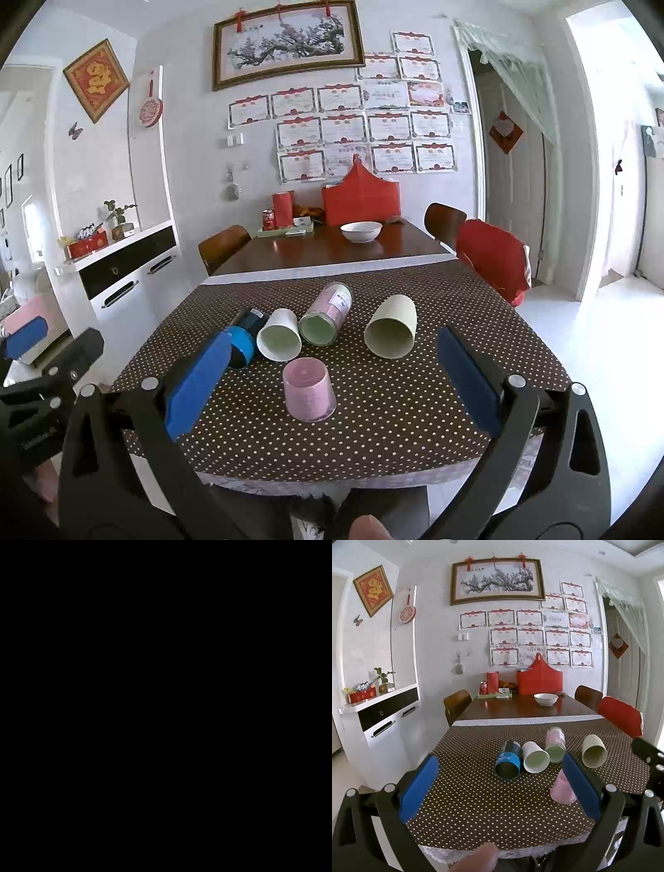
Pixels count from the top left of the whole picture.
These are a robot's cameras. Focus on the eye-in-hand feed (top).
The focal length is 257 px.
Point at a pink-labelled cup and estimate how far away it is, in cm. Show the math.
Pixel: (325, 313)
Opposite edges: (313, 303), (341, 325)
Span in pixels = √((341 − 313)² + (325 − 303)²) = 36 px
Actual span ≈ 6.4 cm
Distance = focal length × actual span ÷ span in pixels = 257 × 6.4 ÷ 36 = 45.7 cm
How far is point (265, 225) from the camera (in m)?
1.386
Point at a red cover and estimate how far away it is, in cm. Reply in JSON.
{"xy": [493, 258], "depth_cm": 70.2}
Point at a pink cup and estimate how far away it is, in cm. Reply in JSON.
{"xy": [309, 388], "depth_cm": 27.1}
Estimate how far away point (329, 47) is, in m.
1.202
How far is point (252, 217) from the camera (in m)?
1.572
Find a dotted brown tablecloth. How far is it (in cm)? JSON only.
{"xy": [373, 415], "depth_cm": 28.2}
